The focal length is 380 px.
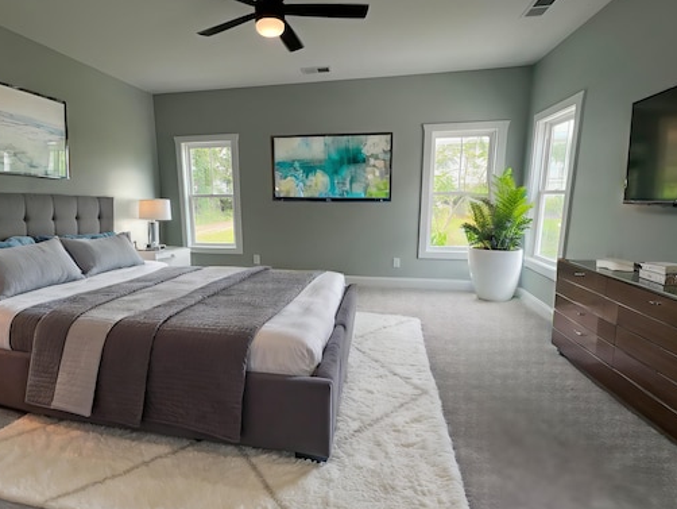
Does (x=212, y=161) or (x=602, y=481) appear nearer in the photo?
(x=602, y=481)

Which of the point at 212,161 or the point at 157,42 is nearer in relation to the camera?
the point at 157,42

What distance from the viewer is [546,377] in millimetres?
2803

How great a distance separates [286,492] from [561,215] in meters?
3.77

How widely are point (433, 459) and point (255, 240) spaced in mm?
4234

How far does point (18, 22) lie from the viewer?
3.04 m

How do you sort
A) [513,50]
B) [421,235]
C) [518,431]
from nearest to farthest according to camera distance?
1. [518,431]
2. [513,50]
3. [421,235]

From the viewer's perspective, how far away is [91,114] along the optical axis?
4104 millimetres

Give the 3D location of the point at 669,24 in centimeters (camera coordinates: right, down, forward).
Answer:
(206, -144, 264)

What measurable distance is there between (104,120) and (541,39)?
4770mm

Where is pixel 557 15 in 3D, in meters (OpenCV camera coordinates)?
(1.84, -2.02, 3.49)

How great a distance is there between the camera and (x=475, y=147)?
5.09m

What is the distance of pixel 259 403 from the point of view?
1.74 m

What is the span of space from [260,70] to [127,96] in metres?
1.80

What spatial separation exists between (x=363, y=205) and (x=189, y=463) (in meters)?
4.02

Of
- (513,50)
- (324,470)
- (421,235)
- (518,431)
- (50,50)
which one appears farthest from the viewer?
(421,235)

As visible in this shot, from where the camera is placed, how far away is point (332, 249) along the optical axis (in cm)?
539

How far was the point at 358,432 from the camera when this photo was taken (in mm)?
2000

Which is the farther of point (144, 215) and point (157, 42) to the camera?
point (144, 215)

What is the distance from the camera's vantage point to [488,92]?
4.87 metres

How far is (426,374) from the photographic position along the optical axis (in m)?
2.72

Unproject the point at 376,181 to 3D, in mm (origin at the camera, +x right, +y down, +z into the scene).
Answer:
(482, -958, 5177)

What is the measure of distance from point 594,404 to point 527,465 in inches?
35.8
